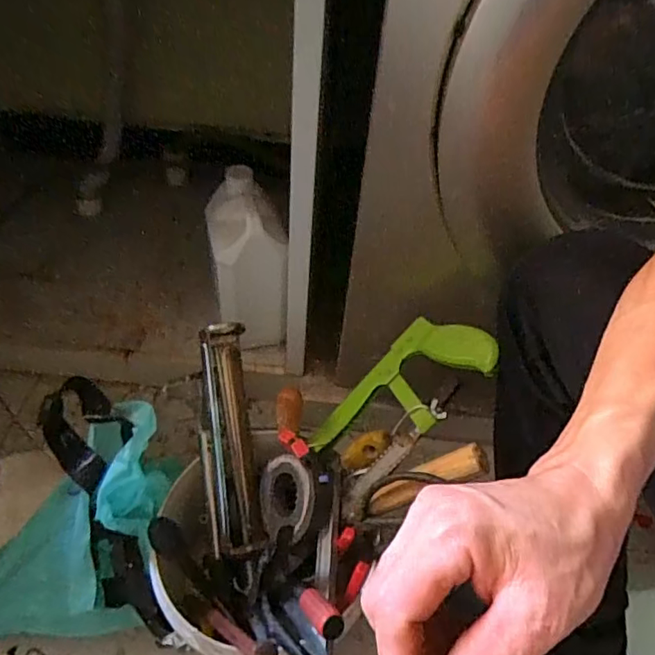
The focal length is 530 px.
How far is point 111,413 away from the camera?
53.6 cm

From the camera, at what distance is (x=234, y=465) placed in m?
0.583

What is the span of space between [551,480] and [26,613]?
52.9cm

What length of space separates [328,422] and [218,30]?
0.401 meters

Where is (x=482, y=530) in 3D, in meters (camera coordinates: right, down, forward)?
(0.065, 0.085, 0.220)

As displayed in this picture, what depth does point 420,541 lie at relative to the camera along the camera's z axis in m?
0.223

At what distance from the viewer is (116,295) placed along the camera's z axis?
76.6cm

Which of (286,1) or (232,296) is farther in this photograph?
(232,296)

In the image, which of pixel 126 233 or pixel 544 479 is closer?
pixel 544 479

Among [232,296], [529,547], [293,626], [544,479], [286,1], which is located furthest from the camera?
[232,296]

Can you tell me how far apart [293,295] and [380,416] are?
215 millimetres

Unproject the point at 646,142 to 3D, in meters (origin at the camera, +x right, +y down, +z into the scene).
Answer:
(0.297, -0.172, 0.492)

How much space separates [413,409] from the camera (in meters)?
0.526

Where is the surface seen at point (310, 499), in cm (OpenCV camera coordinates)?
(-1.7, 17.1, 52.2)

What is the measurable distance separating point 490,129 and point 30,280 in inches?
24.68

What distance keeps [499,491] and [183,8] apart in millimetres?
476

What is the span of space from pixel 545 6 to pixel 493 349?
0.280 metres

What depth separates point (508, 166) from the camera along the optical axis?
56.3cm

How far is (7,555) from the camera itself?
0.552 m

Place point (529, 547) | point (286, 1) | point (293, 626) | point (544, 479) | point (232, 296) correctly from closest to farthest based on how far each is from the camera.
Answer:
point (529, 547) < point (544, 479) < point (286, 1) < point (293, 626) < point (232, 296)

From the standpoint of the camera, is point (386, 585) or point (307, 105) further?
point (307, 105)

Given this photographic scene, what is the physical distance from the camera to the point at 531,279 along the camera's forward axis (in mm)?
660

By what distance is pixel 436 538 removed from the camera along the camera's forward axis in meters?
0.221
